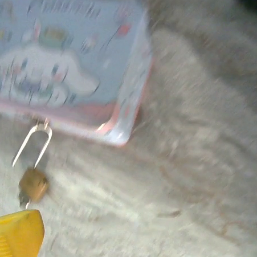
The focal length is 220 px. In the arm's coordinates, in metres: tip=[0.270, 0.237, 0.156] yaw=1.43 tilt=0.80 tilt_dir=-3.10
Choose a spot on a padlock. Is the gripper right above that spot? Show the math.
Padlock: at (34, 183)
Where the gripper would land: (175, 214)
Error right in the image ≈ -0.151 m
Error up in the image ≈ 0.032 m
Image right, in the arm's axes = (cos(yaw), sin(yaw)) = (cos(1.43), sin(1.43)) = (0.140, 0.990)
Image up, in the arm's axes = (-sin(yaw), cos(yaw)) = (-0.990, 0.140)
Move = error right · image right + error up · image up = -0.151 · (0.140, 0.990) + 0.032 · (-0.990, 0.140) = (-0.053, -0.145) m
Goal = tip + move = (0.270, 0.237) + (-0.053, -0.145) = (0.217, 0.092) m
Length of the move = √((-0.053)² + (-0.145)²) = 0.154 m
Lined up (within 0.02 m)? 0.154 ≥ 0.02, so no
